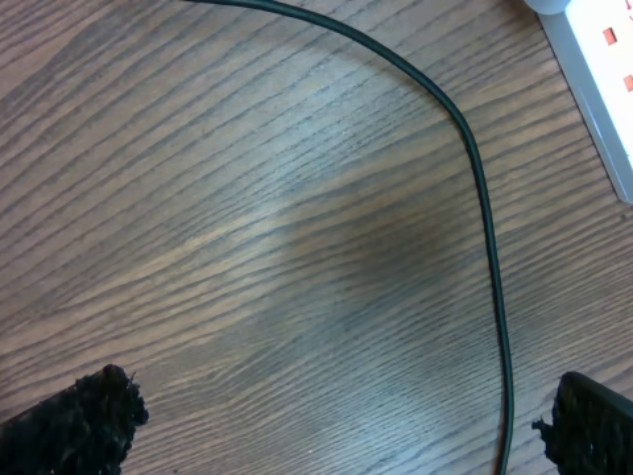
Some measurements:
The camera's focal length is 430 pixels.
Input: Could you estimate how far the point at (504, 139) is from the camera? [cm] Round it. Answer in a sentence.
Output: I'd estimate 21 centimeters.
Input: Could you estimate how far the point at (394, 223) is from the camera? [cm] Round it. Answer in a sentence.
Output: I'd estimate 22 centimeters.
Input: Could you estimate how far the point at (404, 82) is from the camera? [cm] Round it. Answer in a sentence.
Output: I'd estimate 21 centimeters.
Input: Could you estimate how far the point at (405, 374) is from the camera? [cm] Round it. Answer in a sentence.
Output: I'd estimate 24 centimeters.
